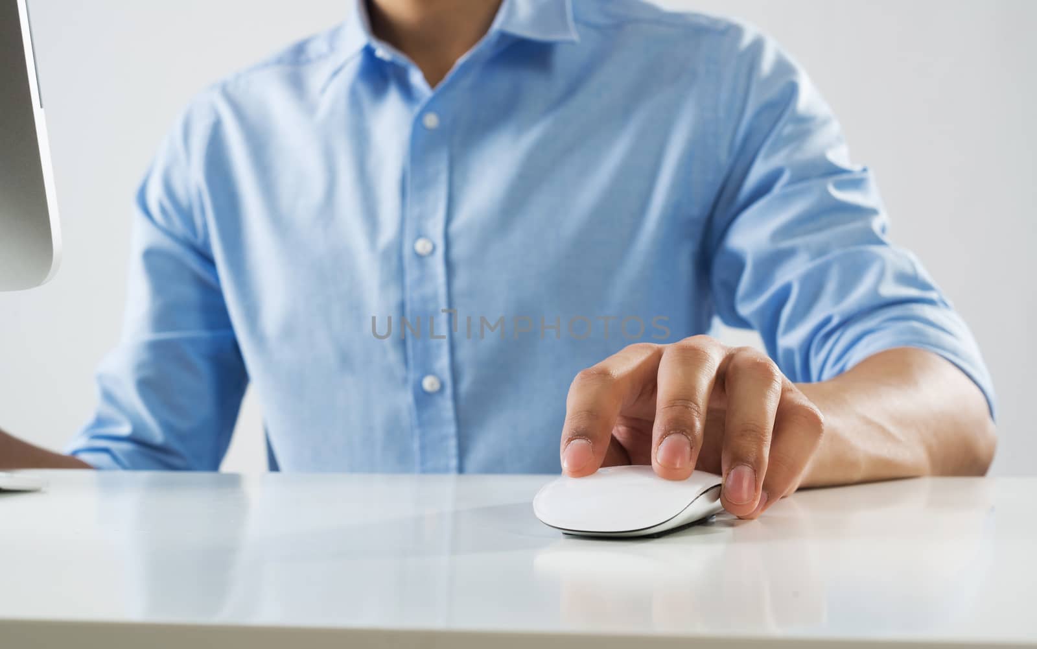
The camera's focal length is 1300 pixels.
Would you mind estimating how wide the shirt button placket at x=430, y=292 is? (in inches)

It measures about 1.2 inches.

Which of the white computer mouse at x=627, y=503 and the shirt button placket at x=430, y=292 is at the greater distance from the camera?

The shirt button placket is the farther one.

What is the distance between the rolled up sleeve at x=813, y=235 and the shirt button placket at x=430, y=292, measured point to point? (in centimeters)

Roughly 27.6 centimeters.

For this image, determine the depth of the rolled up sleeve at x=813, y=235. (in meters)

0.872 meters, roughly.

